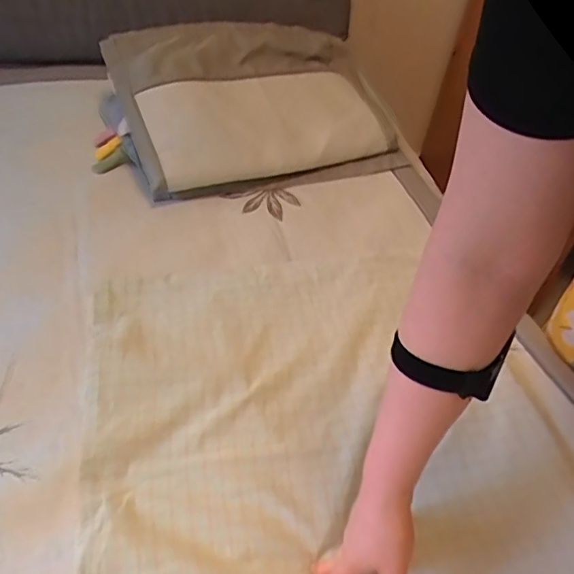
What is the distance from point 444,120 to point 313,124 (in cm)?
75.9

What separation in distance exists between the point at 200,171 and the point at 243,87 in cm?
18.9

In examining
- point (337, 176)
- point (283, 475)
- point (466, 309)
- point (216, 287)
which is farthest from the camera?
point (337, 176)

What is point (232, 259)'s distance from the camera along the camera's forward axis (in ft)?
2.776

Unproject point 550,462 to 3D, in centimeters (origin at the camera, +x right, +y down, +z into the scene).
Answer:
(31.5, 21.0, 63.3)

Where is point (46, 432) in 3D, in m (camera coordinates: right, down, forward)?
(-0.282, 0.170, 0.623)

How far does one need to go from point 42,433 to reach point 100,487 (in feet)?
0.350

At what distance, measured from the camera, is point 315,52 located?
1084mm

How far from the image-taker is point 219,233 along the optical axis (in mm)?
884

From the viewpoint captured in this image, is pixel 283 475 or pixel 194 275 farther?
pixel 194 275

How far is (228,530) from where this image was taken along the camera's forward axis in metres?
0.568

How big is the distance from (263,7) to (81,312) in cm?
78.4

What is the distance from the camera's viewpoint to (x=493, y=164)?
34.1 centimetres

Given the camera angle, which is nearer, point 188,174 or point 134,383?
point 134,383

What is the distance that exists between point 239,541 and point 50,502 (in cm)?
20.5

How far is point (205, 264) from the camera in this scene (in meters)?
0.827

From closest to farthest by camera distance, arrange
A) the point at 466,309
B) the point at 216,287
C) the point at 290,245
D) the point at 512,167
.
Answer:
the point at 512,167, the point at 466,309, the point at 216,287, the point at 290,245

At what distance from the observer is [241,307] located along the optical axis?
2.510ft

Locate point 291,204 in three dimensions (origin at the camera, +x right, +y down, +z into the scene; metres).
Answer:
(0.008, -0.152, 0.976)

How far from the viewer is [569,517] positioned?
0.587 metres

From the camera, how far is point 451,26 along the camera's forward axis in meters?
1.682

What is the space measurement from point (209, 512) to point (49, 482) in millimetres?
178

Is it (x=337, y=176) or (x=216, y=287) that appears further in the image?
(x=337, y=176)
